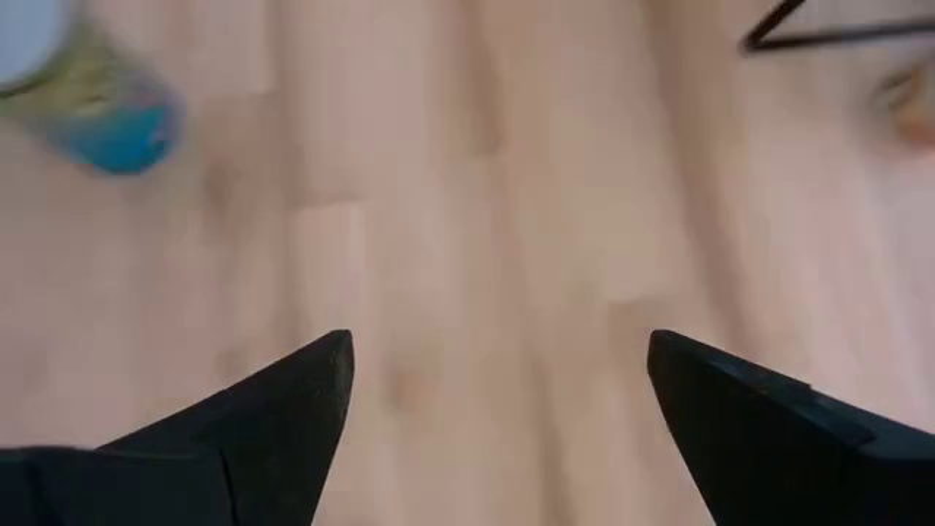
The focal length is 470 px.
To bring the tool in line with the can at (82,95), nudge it left.
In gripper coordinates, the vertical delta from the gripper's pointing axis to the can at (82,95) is 2.1 inches up.
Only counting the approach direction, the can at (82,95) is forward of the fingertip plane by 5.1 inches.
